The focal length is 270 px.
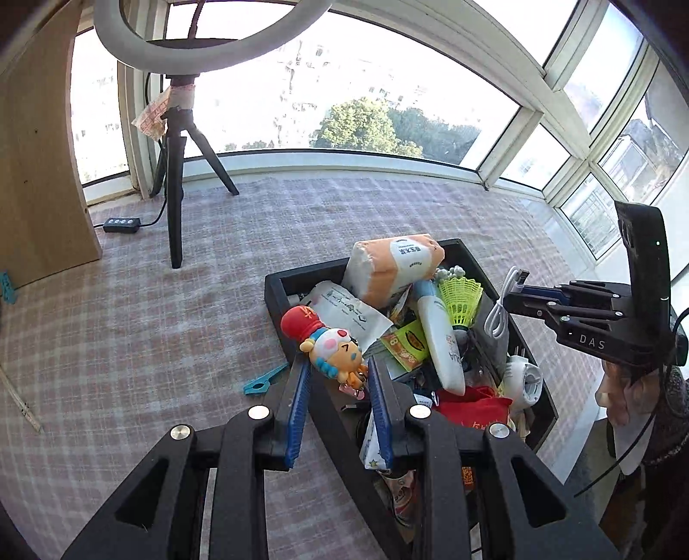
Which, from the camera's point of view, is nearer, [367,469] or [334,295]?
[367,469]

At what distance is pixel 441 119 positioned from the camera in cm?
49.7

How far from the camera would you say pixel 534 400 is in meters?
0.240

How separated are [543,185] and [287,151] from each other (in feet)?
4.164

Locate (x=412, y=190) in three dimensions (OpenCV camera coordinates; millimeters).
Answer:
(156, -224, 538)

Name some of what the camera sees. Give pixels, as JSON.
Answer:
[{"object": "doll keyring", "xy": [327, 340]}]

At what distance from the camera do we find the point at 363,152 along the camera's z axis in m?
0.523

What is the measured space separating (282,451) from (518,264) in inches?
25.89

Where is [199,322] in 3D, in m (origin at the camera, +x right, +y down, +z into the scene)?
(-0.157, 0.033, 0.264)

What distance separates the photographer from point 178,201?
0.823 feet

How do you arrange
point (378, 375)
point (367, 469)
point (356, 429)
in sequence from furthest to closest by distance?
point (356, 429)
point (367, 469)
point (378, 375)

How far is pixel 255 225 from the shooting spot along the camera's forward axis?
1.173 ft

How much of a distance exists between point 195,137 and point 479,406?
1.421 ft

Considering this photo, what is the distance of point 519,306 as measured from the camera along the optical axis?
7.49 inches

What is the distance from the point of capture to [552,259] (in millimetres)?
654

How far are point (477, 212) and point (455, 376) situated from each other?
52.8 centimetres

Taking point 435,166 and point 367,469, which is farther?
point 435,166

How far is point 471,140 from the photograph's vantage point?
23.07 inches
